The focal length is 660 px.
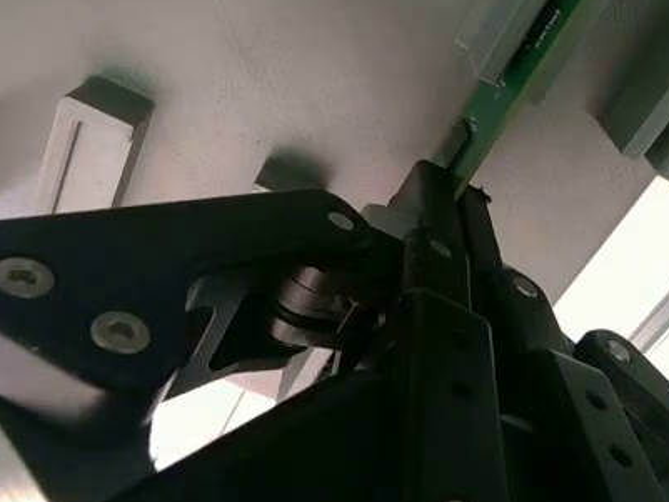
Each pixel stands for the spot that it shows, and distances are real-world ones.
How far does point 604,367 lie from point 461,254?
0.03 metres

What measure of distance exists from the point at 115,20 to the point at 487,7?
0.09 m

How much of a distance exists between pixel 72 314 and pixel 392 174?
10.4 cm

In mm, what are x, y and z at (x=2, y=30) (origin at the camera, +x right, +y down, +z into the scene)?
(-77, -51, 160)

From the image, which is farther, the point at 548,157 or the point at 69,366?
the point at 548,157

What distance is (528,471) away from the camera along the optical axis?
0.281 ft

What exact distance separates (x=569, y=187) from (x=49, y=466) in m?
0.13

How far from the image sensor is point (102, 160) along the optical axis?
0.17 metres

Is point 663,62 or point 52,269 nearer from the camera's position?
point 52,269

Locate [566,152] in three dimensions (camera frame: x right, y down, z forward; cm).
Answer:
(5.8, -2.4, 15.9)

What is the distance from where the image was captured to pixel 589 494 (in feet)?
0.25

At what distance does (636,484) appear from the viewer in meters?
0.08

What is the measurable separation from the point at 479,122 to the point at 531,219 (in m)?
0.04

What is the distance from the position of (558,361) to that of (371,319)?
3.5 centimetres

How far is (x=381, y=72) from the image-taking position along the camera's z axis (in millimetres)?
154

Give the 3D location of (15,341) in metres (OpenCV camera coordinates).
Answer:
(-0.033, 0.009, 0.071)

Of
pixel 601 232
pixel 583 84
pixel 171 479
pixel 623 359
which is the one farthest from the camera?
pixel 601 232

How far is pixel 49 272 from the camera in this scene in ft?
0.26

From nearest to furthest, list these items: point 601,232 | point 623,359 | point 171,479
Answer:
point 171,479 → point 623,359 → point 601,232

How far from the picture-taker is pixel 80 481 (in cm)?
7.2

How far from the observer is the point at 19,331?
72 mm

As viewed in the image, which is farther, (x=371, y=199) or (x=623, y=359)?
(x=371, y=199)

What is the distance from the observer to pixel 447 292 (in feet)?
0.36
